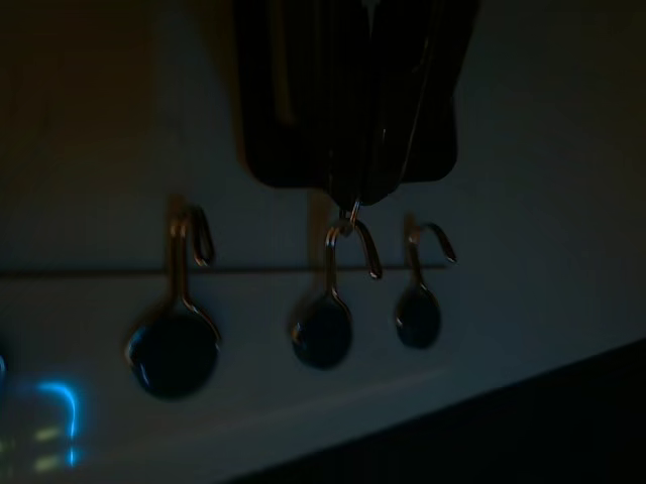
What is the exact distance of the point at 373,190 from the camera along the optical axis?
95mm
